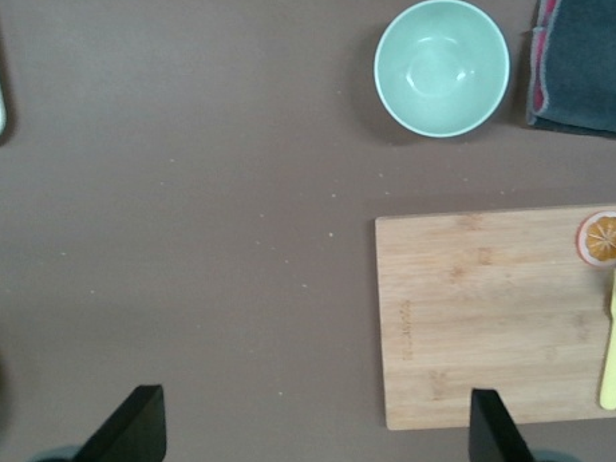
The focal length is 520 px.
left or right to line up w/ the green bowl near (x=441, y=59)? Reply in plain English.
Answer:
To reach the green bowl near (x=441, y=59), the hand has to go right.
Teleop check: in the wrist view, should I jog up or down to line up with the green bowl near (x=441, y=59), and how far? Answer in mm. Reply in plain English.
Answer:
Measured in the wrist cam image, the green bowl near (x=441, y=59)'s vertical distance from the end effector's aim line is 167 mm up.
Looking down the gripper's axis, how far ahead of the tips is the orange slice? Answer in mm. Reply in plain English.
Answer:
The orange slice lies ahead of the gripper tips, along the gripper axis, by 359 mm.
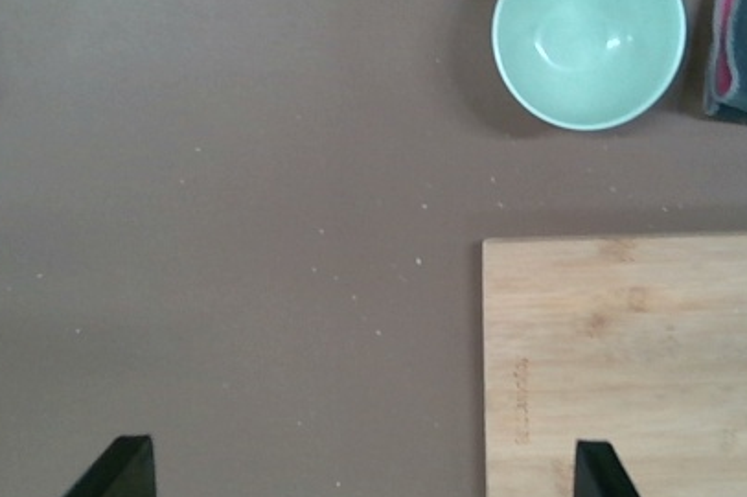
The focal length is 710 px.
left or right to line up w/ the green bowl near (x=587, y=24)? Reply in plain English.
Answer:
To reach the green bowl, the hand has to go right.
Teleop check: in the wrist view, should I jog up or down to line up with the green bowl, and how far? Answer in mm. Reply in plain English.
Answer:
Measured in the wrist cam image, the green bowl's vertical distance from the end effector's aim line is 139 mm up.
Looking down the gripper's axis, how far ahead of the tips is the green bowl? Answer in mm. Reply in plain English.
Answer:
The green bowl lies ahead of the gripper tips, along the gripper axis, by 334 mm.
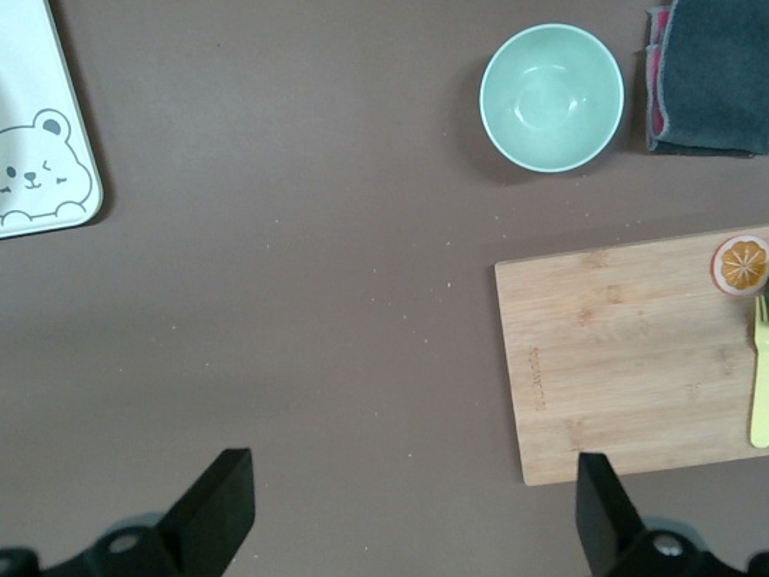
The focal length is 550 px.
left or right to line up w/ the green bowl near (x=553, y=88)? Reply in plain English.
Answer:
To reach the green bowl near (x=553, y=88), the hand has to go right.
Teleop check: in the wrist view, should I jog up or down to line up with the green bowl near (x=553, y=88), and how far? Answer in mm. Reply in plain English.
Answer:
Measured in the wrist cam image, the green bowl near (x=553, y=88)'s vertical distance from the end effector's aim line is 179 mm up.
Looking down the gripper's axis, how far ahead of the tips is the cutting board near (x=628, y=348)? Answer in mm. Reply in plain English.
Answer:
The cutting board near (x=628, y=348) lies ahead of the gripper tips, along the gripper axis, by 369 mm.
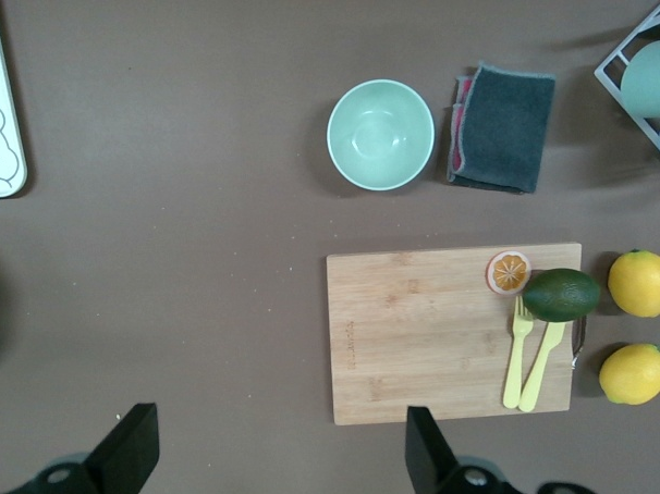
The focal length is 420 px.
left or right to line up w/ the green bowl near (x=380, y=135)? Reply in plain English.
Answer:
To reach the green bowl, the hand has to go right.
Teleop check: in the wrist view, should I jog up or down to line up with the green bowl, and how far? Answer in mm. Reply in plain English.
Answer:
Measured in the wrist cam image, the green bowl's vertical distance from the end effector's aim line is 173 mm up.
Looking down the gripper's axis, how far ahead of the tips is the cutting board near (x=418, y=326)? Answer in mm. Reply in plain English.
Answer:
The cutting board near (x=418, y=326) lies ahead of the gripper tips, along the gripper axis, by 384 mm.
